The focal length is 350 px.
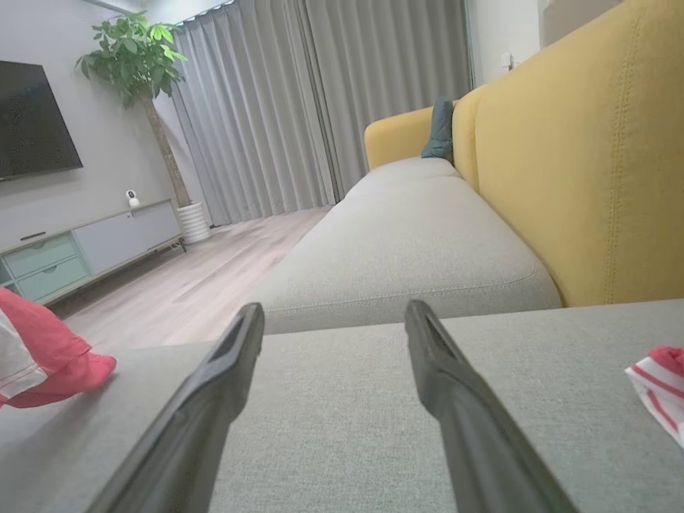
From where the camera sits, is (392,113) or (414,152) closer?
(414,152)

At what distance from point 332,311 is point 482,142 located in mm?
954

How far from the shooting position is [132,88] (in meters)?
3.09

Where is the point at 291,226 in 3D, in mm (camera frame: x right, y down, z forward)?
(-453, -260, 3132)

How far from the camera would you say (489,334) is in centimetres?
33.9

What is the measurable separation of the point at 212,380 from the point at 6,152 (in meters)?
2.94

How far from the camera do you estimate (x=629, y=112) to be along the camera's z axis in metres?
0.40

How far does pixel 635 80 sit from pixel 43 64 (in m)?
3.44

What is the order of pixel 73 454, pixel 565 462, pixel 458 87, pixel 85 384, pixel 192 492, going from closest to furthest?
pixel 192 492 < pixel 565 462 < pixel 73 454 < pixel 85 384 < pixel 458 87

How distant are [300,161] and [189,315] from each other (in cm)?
253.7

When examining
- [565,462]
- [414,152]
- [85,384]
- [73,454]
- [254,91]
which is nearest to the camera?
[565,462]

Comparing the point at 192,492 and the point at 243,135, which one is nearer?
the point at 192,492

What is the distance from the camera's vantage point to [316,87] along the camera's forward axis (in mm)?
3560

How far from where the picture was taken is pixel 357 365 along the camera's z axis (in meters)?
0.33

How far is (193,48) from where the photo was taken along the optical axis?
3613mm

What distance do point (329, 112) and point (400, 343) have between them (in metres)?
3.60

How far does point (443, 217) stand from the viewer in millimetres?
831

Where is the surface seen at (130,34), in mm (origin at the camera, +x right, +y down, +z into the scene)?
(-1741, -1825, 2902)

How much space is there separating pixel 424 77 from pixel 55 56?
9.865 ft

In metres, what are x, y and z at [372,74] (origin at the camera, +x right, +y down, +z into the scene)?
(0.289, -1.715, 3.452)

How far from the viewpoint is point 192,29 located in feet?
11.69

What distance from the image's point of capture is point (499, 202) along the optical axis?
1008 mm

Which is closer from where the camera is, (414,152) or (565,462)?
(565,462)
